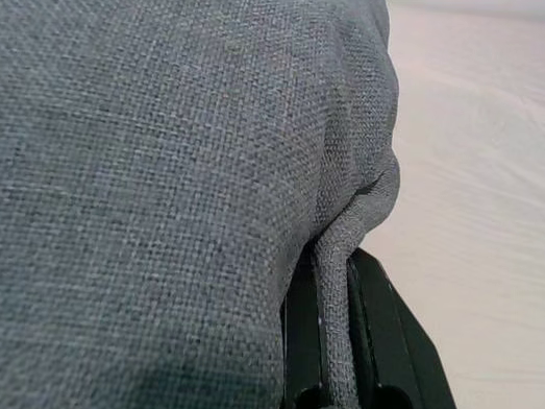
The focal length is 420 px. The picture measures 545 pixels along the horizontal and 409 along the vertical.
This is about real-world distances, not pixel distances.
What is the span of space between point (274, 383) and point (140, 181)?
35 millimetres

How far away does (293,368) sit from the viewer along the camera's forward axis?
6.5cm

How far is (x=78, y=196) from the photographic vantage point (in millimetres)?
61

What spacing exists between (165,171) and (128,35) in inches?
0.95

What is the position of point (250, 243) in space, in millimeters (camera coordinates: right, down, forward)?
(-3, 6, 62)

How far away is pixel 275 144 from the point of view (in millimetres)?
67

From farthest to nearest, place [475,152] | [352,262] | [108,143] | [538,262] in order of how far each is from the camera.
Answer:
[475,152] → [538,262] → [352,262] → [108,143]

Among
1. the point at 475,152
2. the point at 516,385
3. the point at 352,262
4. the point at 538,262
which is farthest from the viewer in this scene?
the point at 475,152

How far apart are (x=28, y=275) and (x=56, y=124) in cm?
2.2

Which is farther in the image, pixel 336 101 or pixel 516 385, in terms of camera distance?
pixel 516 385

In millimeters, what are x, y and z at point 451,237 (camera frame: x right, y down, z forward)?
(130, 24, 298)

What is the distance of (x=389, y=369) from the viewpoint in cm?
6.4

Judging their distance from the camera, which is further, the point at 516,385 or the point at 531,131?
the point at 531,131

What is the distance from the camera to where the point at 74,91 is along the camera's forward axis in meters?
0.06

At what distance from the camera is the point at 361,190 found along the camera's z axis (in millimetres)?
106

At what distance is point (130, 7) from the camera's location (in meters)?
0.07

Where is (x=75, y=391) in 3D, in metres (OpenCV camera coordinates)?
(-0.026, 0.025, 0.057)

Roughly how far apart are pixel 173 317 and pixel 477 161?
392 millimetres

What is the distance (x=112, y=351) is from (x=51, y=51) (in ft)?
0.15

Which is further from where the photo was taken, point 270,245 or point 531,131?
point 531,131

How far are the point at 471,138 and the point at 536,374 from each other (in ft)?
0.88

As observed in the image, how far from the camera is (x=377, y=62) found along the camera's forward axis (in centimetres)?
9.7

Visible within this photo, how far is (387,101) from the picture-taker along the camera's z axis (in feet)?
0.33
